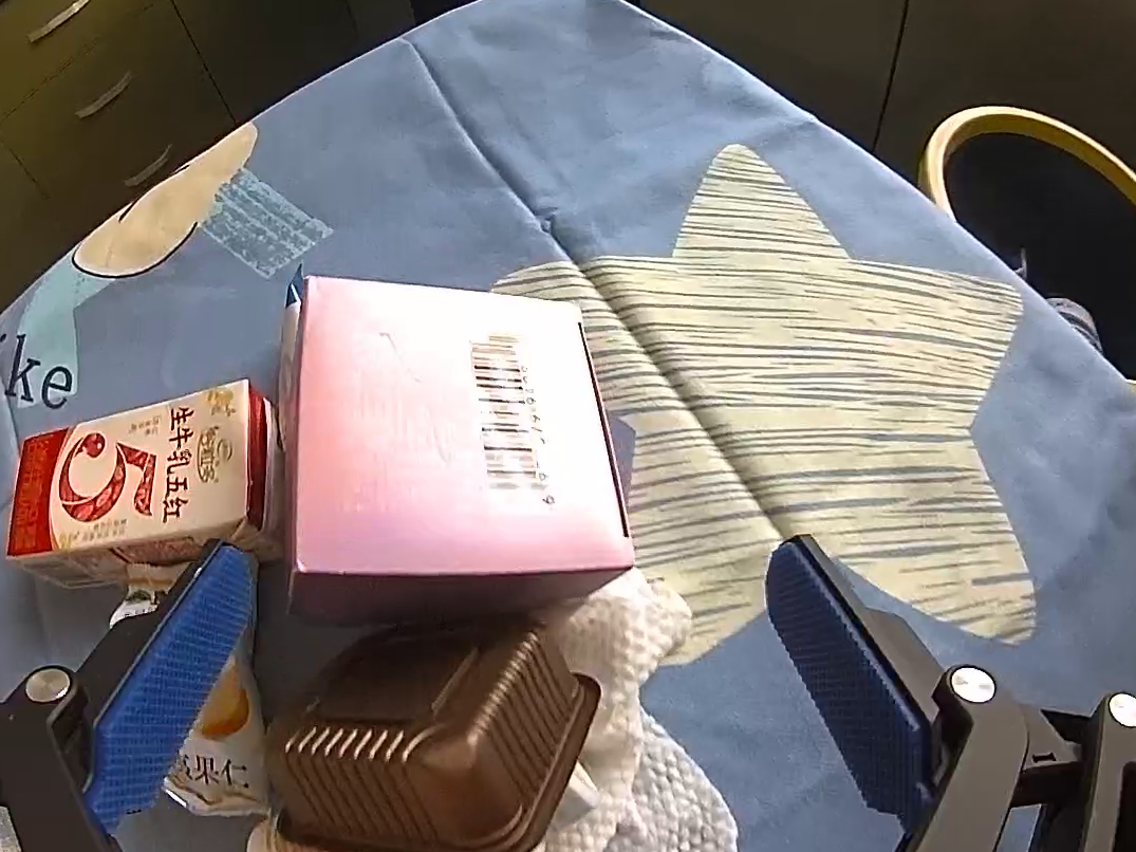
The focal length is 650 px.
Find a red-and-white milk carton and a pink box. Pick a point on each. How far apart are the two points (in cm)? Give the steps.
Red-and-white milk carton: pixel (137, 489), depth ≈ 19.1 cm
Pink box: pixel (454, 437), depth ≈ 14.8 cm
Offset across the image ≈ 11.3 cm
Depth offset = 19.1 - 14.8 = 4.3 cm
Distance = √(offset across the image² + depth offset²) = √(11.3² + 4.3²) = 12.1 cm
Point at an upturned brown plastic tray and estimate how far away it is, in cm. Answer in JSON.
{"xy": [433, 754], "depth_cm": 10.5}
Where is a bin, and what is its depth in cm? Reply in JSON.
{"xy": [946, 141], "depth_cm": 31.7}
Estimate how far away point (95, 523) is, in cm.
18.5
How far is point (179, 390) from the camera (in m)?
0.251
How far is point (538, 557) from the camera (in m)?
0.138
